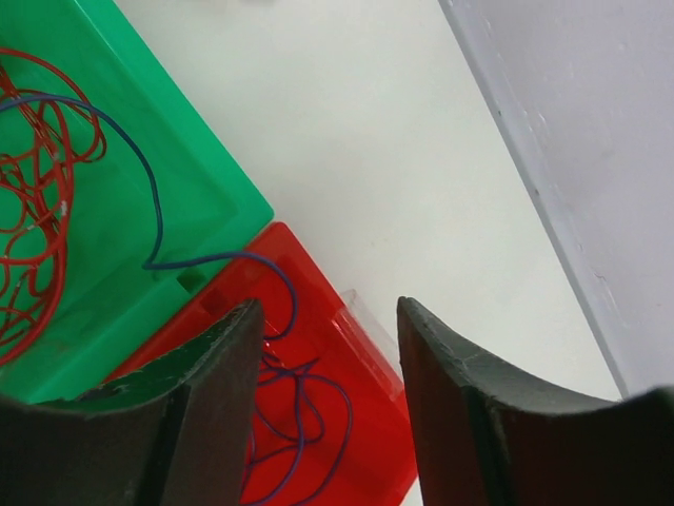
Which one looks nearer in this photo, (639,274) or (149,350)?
(149,350)

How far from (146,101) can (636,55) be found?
297 mm

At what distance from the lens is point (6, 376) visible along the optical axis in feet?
0.47

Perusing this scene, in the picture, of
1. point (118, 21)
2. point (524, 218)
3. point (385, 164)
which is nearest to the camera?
point (118, 21)

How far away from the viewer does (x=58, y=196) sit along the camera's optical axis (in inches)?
6.63

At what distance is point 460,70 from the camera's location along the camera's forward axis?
31.8 cm

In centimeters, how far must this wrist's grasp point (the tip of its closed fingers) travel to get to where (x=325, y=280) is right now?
1.3

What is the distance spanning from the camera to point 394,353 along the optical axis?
28.2 cm

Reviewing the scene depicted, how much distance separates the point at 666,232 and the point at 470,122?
0.18m

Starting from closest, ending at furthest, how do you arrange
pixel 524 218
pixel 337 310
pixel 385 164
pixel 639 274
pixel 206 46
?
1. pixel 337 310
2. pixel 206 46
3. pixel 385 164
4. pixel 524 218
5. pixel 639 274

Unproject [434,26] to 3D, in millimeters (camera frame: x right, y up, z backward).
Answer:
(65, 151, -304)

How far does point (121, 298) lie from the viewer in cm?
14.1

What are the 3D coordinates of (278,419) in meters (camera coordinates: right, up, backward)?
(-0.027, -0.077, -0.209)

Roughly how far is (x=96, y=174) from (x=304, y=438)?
0.485 ft

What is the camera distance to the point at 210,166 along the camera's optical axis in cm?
13.6

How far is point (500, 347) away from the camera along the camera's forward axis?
34.3cm

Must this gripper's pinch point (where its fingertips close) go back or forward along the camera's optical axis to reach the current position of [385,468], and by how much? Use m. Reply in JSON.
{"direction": "forward", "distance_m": 0.042}

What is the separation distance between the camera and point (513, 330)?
35.2cm

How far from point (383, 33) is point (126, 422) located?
28.0cm

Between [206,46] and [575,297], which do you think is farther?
[575,297]

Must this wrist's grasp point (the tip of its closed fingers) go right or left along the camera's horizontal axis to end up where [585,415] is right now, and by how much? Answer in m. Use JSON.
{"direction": "right", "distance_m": 0.026}

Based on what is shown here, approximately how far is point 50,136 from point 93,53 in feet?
0.18

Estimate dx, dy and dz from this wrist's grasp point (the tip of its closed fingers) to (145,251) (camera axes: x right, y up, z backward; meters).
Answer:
(-0.075, 0.018, -0.036)

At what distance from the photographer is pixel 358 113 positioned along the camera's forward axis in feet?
0.88

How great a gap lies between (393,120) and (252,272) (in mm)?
176

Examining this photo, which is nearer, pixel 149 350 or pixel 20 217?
pixel 149 350

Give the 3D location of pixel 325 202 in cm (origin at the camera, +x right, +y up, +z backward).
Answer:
(-0.6, 2.8, -25.4)
